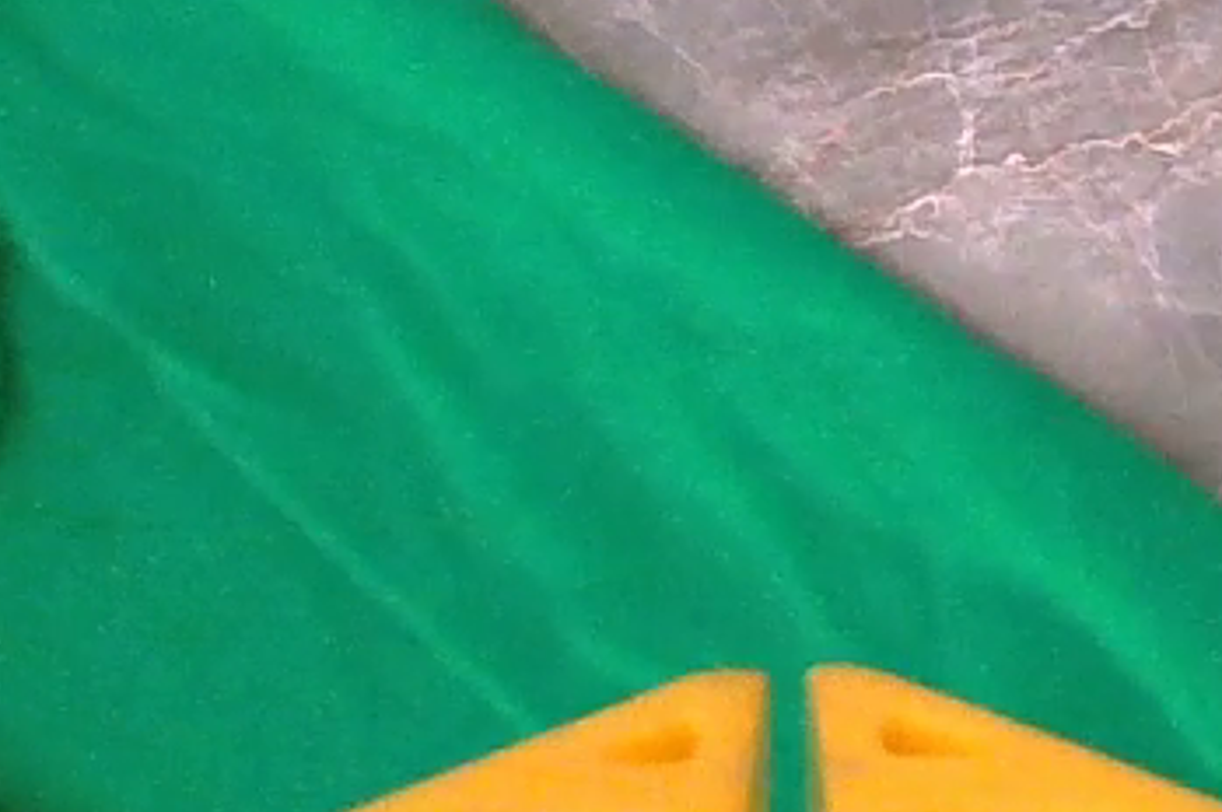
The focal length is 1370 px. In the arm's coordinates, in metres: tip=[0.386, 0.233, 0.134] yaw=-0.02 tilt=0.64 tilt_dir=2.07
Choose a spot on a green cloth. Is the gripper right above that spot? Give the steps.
Green cloth: pixel (222, 393)
Spot straight below the gripper: (1051, 528)
Gap right in the picture ≈ -0.143 m
Gap up in the picture ≈ 0.017 m
Picture right, in the arm's axes = (cos(yaw), sin(yaw)) = (cos(-0.02), sin(-0.02)) = (1.000, -0.020)
Picture up, in the arm's axes = (-sin(yaw), cos(yaw)) = (0.020, 1.000)
Move = gap right × picture right + gap up × picture up = -0.143 × (1.000, -0.020) + 0.017 × (0.020, 1.000) = (-0.143, 0.020) m
New position = tip + move = (0.386, 0.233) + (-0.143, 0.020) = (0.243, 0.253) m
Distance to move = √((-0.143)² + 0.020²) = 0.144 m
Lined up (within 0.02 m)? 0.144 ≥ 0.02, so no
